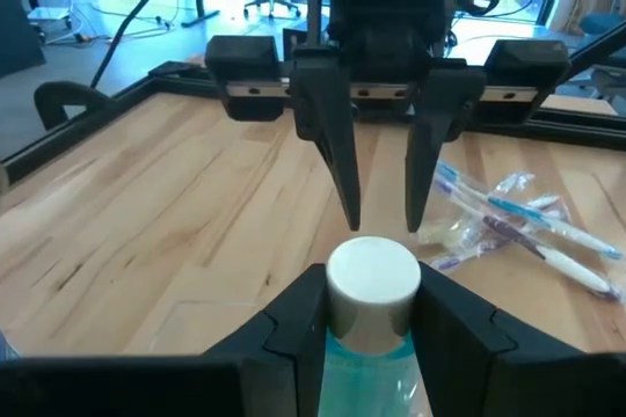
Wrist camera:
Input: To pick up the white cap, how wide is it across?
Output: about 1.9 centimeters
Input: I need the length of the white cap.
Output: about 2.9 centimeters
Input: Need depth of the white cap from the camera.
Output: about 9.0 centimeters
